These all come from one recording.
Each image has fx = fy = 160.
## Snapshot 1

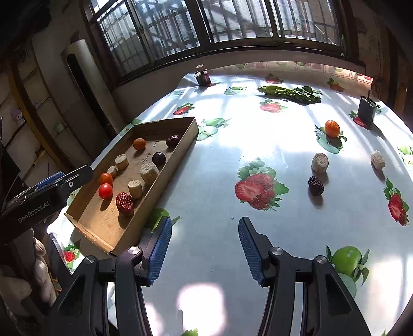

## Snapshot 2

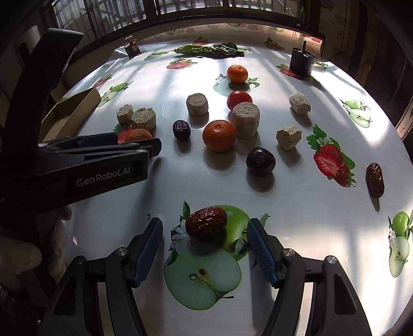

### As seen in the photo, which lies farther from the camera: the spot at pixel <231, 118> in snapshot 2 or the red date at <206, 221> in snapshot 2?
spot at pixel <231, 118> in snapshot 2

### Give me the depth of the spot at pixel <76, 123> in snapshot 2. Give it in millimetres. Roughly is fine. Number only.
212

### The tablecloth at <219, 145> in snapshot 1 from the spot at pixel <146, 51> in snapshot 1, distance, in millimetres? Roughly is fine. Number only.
1681

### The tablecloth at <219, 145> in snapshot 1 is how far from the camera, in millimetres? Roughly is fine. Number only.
291

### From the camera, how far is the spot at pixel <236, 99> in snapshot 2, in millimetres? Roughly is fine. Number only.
170

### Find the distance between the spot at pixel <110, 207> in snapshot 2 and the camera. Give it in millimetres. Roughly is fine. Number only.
139

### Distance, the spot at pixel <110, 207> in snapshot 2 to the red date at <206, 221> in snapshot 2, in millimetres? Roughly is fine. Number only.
101

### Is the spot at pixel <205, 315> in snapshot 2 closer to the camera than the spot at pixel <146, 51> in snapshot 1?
yes

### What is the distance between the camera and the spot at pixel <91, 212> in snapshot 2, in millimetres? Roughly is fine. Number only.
137

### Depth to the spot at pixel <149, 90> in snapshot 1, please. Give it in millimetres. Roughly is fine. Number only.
1452

